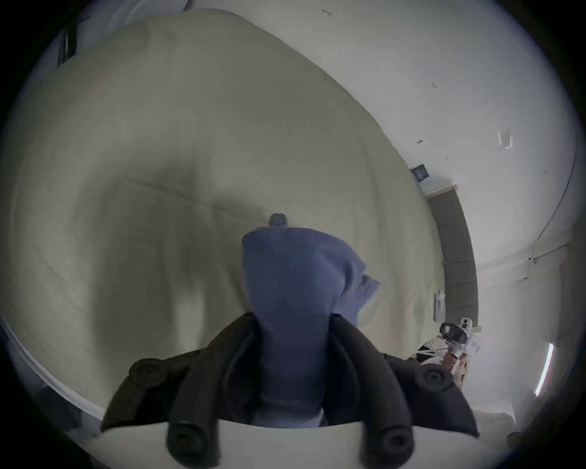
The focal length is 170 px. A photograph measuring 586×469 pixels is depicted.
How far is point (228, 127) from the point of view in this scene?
0.182m

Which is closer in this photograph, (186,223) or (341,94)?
(186,223)

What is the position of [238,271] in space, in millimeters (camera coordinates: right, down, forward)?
(-52, 35, 157)

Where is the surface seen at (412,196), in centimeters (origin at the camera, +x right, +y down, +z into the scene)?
(63.7, -21.0, 77.4)

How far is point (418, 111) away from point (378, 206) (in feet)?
2.995

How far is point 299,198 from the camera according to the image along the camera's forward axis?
0.748 ft

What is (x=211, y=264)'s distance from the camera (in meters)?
0.143

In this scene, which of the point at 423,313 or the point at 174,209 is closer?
the point at 174,209

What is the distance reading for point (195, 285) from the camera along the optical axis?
131 mm

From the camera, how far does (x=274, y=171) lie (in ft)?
0.697

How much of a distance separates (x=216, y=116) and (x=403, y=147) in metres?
1.260

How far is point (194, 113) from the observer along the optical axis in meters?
0.155

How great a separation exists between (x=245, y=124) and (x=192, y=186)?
4.81 inches

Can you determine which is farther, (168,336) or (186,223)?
(186,223)

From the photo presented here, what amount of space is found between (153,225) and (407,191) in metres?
0.917

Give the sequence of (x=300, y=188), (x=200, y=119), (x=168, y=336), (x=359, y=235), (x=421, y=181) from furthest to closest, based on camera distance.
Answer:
(x=421, y=181), (x=359, y=235), (x=300, y=188), (x=200, y=119), (x=168, y=336)

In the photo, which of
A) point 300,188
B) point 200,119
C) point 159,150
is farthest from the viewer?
point 300,188

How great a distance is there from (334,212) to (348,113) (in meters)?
0.466

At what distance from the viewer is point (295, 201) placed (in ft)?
0.730

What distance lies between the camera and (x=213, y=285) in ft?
0.461

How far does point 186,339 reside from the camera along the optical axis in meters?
0.111

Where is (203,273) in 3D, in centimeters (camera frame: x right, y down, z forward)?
(-7.9, 3.4, 13.7)

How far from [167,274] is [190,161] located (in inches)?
4.42
